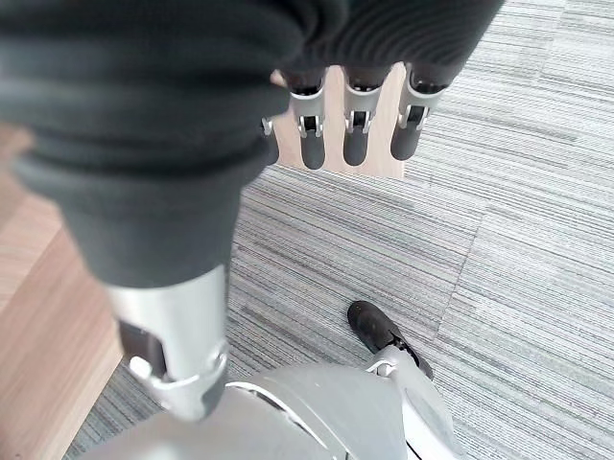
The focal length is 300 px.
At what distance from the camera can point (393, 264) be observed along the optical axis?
58.1 centimetres

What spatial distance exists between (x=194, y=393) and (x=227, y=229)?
47 mm

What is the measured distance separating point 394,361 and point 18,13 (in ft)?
1.320

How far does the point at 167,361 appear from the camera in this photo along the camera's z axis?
0.071m

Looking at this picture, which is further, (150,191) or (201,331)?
(201,331)

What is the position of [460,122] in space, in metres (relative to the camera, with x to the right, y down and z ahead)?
(0.370, -0.269, 0.668)

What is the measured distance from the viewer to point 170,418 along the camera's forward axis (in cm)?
10.8

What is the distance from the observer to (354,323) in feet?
1.768

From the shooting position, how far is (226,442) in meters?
0.106

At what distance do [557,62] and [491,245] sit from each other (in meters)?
0.472

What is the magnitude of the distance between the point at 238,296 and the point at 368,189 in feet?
1.181

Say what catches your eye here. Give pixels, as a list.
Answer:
- carpet [518,241]

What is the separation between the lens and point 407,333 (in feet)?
1.749

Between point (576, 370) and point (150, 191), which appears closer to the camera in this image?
point (150, 191)

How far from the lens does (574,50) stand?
663mm

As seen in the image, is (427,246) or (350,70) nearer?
(350,70)

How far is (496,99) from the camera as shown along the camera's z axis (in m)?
0.667

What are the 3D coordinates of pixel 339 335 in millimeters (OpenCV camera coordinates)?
(85, 167, 552)
